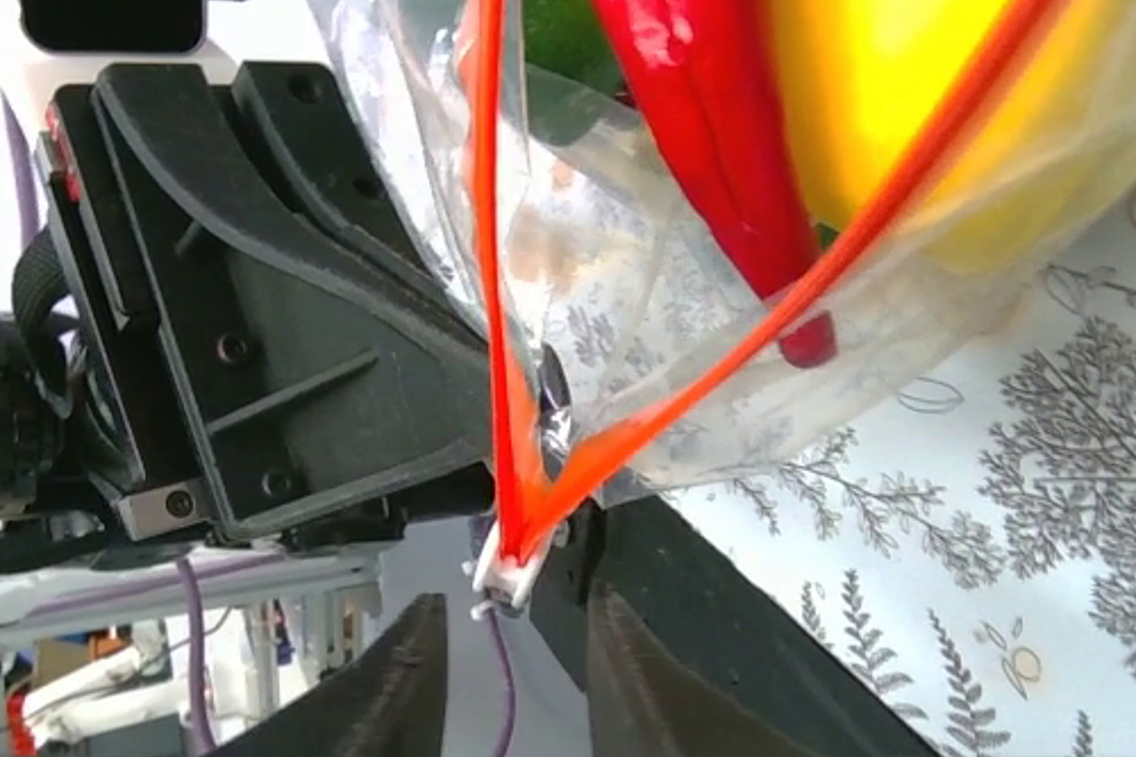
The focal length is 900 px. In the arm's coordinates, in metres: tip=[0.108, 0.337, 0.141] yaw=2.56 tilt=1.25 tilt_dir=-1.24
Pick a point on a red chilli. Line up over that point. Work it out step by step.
Red chilli: pixel (707, 103)
Spot straight below the gripper: (1043, 532)
Error right in the picture ≈ 0.014 m, ignoring height (the point only appears left of the landing spot because of the viewpoint)
Error up in the picture ≈ 0.079 m
Picture right, in the arm's axes = (cos(yaw), sin(yaw)) = (cos(2.56), sin(2.56)) = (-0.836, 0.549)
Picture up, in the arm's axes = (-sin(yaw), cos(yaw)) = (-0.549, -0.836)
Move = error right * picture right + error up * picture up = 0.014 * (-0.836, 0.549) + 0.079 * (-0.549, -0.836) = (-0.055, -0.058) m
New position = tip + move = (0.108, 0.337) + (-0.055, -0.058) = (0.053, 0.279) m
Length of the move = sqrt((-0.055)^2 + (-0.058)^2) = 0.080 m
Lined up before moving (within 0.02 m)? 0.080 >= 0.02, so no
